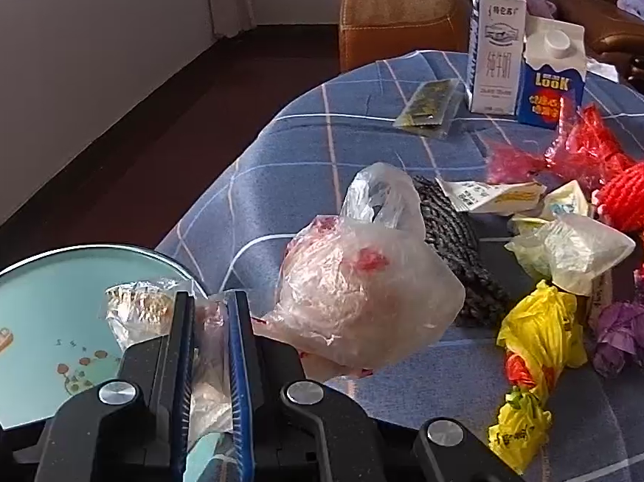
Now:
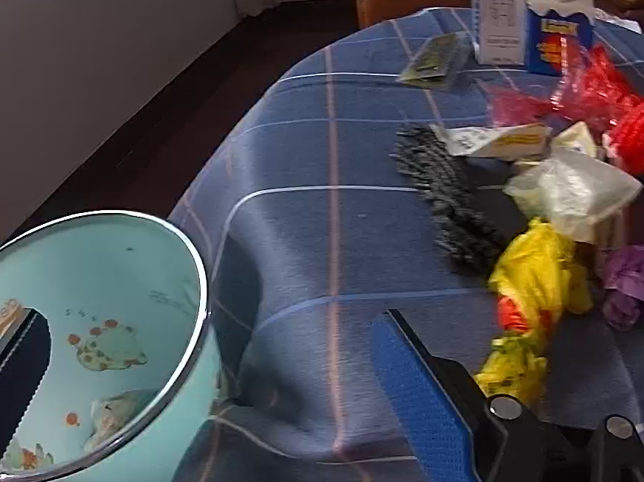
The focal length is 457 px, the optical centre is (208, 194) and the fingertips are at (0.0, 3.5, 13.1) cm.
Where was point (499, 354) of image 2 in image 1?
[512, 408]
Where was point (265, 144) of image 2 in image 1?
[268, 185]
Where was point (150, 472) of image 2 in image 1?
out of view
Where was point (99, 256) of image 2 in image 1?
[94, 289]
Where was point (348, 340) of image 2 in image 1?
[365, 388]
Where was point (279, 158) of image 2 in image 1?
[285, 201]
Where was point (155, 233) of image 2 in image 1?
[156, 271]
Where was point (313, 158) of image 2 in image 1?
[318, 203]
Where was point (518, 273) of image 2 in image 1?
[525, 331]
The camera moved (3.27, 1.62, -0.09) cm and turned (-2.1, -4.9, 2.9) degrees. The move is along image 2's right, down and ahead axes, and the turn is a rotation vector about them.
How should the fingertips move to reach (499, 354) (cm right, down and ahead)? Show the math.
In image 1: (512, 408)
Lens distortion: too large to triangulate
Depth by eye ≈ 13.9 cm
Right of the camera ≈ 11.0 cm
Down from the camera ≈ 6.1 cm
From the fingertips = (right, down, depth) - fingertips = (11.0, 6.1, 13.9) - (0.0, 3.5, 13.1) = (11.0, 2.6, 0.8) cm
If I closed now, would that point be between the fingertips? no
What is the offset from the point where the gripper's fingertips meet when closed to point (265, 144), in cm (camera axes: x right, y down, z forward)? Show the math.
In image 1: (268, 185)
Lens distortion: small
Corrected for the turn = (268, 185) rotated by (2.1, 4.9, -2.9) degrees = (307, 164)
Parallax in x = 307 - 265 = 42 px
Pixels from centre = 307 - 208 = 99 px
Depth = (focal length × move right - pixels from centre × move ahead) / parallax = (457 × 3.27 - 99 × (-0.09)) / 42 = (1494.39 - (-8.91)) / 42 = 1503.3 / 42 = 35.8 cm
Right of the camera = (x - centre x) × depth / focal length = (265 - 208) × 35.8 / 457 = 4.5 cm
Down from the camera = (y - centre y) × depth / focal length = (144 - 194) × 35.8 / 457 = -3.9 cm
From the fingertips = (right, down, depth) - fingertips = (4.5, -3.9, 35.8) - (0.0, 3.5, 13.1) = (4.5, -7.4, 22.7) cm
If I closed now, would that point be between the fingertips? no
